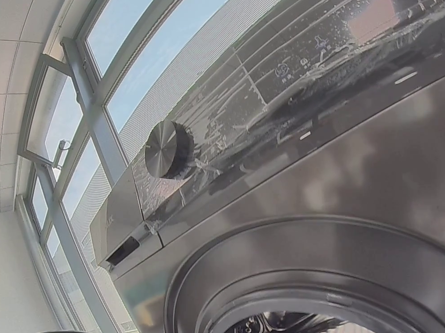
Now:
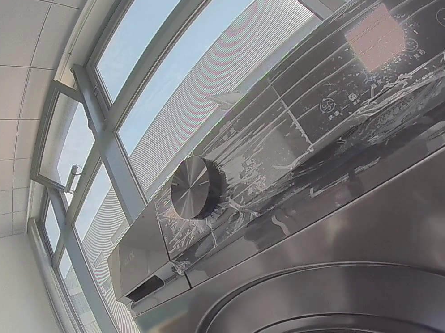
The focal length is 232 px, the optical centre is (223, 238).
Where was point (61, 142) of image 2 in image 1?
[49, 117]
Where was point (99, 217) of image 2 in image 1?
[87, 193]
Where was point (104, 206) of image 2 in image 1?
[93, 182]
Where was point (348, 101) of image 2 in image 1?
[300, 65]
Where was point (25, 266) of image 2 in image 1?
[12, 243]
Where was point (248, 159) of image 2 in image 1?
[212, 121]
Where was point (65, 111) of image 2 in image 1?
[53, 85]
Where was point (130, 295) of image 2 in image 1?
[109, 258]
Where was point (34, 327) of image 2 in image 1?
[23, 305]
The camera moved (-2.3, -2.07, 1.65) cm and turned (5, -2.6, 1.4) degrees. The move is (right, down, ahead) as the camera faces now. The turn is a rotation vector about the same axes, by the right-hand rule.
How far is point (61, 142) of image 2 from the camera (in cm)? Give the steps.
Same point in image 1: (49, 117)
Lens distortion: too large to triangulate
Depth by eye ≈ 214.1 cm
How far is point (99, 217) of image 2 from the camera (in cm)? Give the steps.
Same point in image 1: (87, 193)
Lens distortion: too large to triangulate
Depth by eye ≈ 204.8 cm
